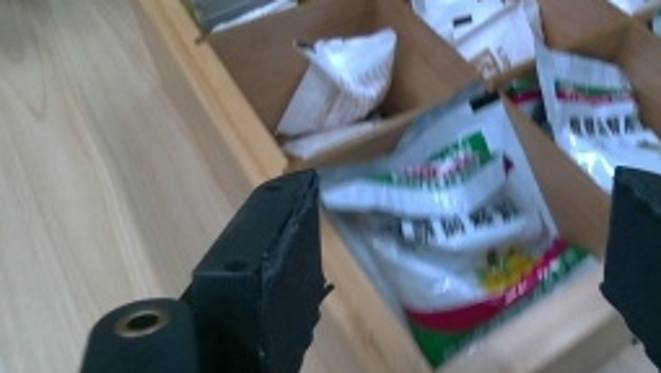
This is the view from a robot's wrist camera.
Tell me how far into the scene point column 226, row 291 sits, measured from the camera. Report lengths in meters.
0.070
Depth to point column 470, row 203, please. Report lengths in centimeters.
16.0
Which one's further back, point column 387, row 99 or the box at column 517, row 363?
point column 387, row 99
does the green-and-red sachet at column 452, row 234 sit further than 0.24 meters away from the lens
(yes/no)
no
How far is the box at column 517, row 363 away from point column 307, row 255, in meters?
0.064
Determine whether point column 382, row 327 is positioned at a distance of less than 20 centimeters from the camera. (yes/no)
yes
